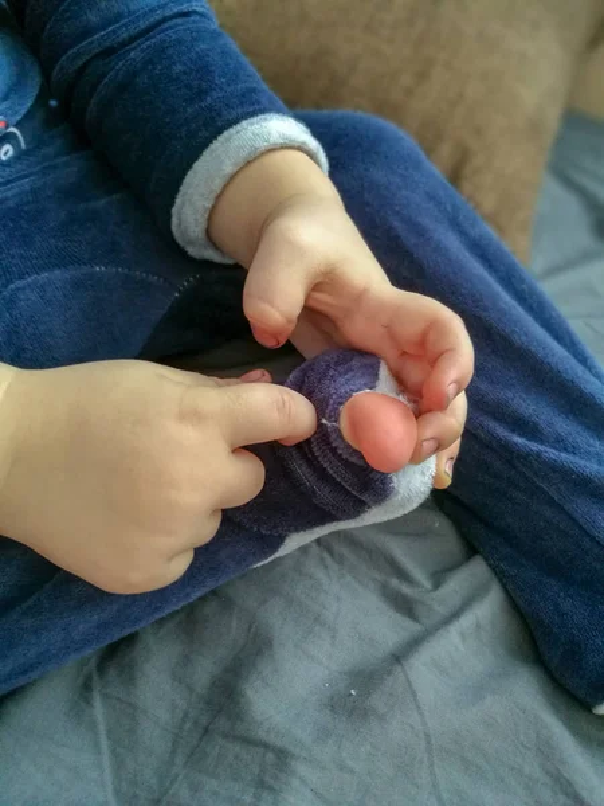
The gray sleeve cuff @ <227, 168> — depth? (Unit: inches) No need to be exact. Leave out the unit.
15
